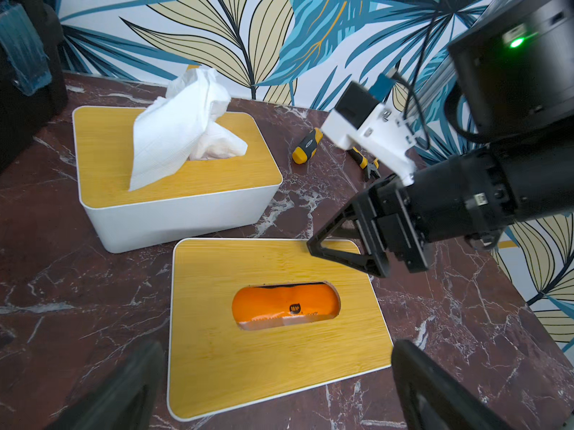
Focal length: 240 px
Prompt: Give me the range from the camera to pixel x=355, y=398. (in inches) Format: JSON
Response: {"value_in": 11.9}

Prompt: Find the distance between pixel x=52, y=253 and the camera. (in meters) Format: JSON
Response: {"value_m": 0.250}

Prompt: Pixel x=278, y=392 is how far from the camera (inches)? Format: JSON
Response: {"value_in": 7.5}

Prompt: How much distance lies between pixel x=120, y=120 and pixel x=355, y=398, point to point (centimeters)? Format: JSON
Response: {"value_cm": 41.3}

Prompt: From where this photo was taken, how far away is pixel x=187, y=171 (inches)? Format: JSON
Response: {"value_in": 10.2}

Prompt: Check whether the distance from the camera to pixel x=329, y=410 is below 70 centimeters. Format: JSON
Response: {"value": true}

